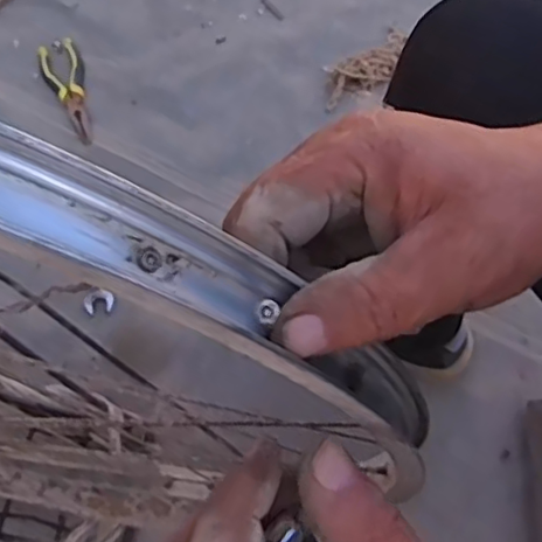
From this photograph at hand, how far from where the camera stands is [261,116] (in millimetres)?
922

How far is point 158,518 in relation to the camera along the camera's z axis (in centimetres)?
67.9

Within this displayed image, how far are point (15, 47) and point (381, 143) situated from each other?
917mm

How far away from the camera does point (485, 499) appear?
76.3 cm

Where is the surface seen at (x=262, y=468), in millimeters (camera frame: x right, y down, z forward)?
(-2, 54, 202)

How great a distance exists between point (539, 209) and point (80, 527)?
0.585m

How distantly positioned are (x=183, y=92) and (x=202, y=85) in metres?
0.029

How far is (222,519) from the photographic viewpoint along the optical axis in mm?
196

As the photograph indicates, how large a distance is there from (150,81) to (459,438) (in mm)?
608

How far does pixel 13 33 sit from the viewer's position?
0.996 meters

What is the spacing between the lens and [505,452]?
773 millimetres

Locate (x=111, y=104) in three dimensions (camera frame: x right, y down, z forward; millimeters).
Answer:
(-221, -232, 946)

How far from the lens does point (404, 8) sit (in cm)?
97.5

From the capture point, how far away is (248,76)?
96.2cm

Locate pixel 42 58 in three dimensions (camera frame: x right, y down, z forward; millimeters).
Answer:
(-326, -304, 967)

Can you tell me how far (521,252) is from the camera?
0.214 m
